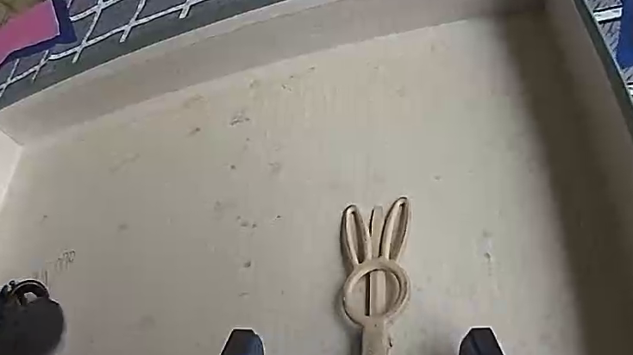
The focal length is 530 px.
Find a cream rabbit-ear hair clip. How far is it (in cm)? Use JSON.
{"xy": [374, 293], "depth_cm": 15.0}
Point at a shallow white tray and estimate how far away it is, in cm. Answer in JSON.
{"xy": [173, 188], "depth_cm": 20.0}
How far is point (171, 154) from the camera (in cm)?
21.1
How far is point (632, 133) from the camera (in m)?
0.12
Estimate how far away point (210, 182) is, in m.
0.20
